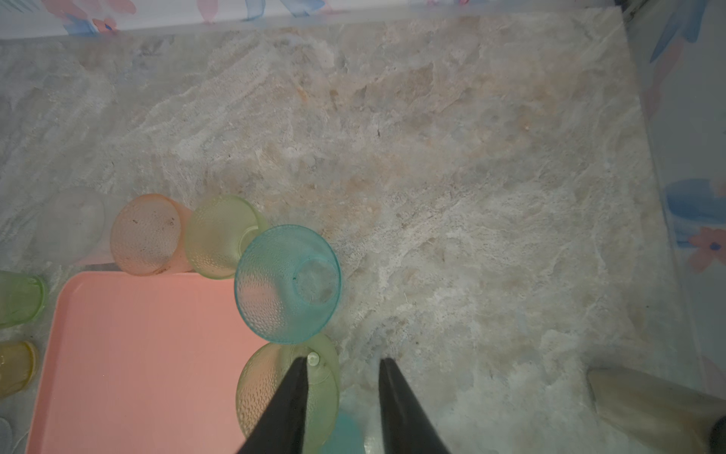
Looking through the camera, the spot at [180, 86] is about 36.5 cm away.
The depth of the spot at [413, 207] is 30.4 cm.
The spot at [124, 295] is at a depth of 31.1 cm.
Seen from the camera, the spot at [472, 300] lies at a depth of 27.9 cm.
Of the two, the spot at [89, 42] and the spot at [585, 19], the one nearest the camera is the spot at [585, 19].
Looking through the camera, the spot at [476, 140] is about 31.2 cm away.
